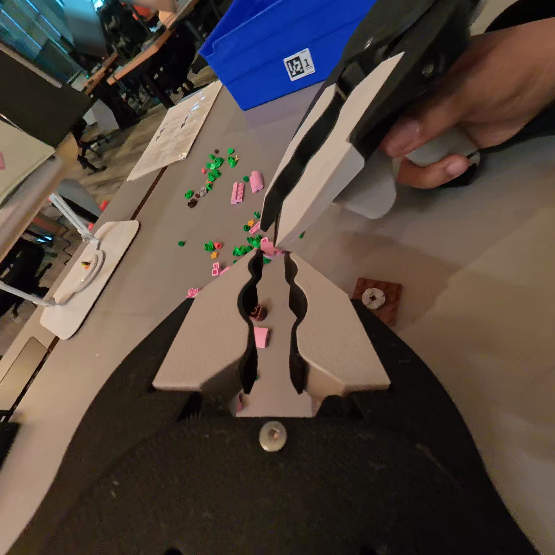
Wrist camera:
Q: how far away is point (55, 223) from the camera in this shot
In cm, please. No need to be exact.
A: Looks like 320 centimetres.
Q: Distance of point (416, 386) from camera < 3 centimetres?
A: no
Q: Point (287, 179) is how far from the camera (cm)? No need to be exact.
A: The depth is 16 centimetres.
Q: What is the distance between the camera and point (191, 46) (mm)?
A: Roughly 2122 millimetres.
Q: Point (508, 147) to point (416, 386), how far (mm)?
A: 226 millimetres
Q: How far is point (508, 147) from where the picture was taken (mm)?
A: It's roughly 182 millimetres from the lens.
